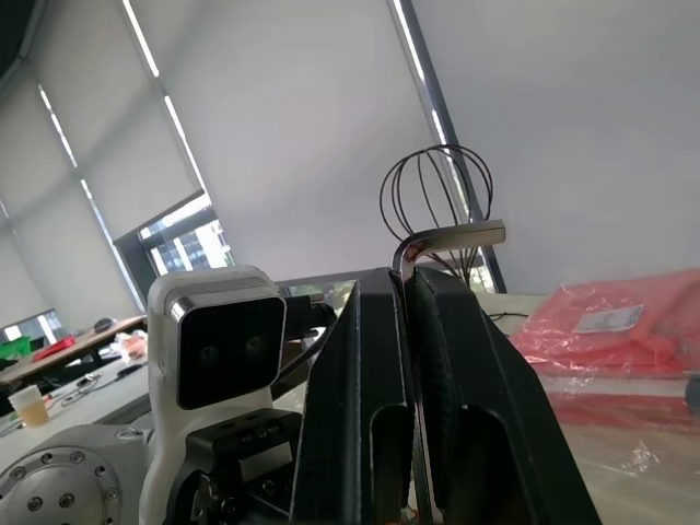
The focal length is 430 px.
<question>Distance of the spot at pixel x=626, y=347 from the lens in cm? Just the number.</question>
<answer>37.8</answer>
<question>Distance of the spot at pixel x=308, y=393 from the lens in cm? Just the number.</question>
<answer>6.5</answer>
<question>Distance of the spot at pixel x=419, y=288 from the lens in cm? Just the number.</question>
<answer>8.8</answer>
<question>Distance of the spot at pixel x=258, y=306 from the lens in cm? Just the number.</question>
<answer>15.9</answer>
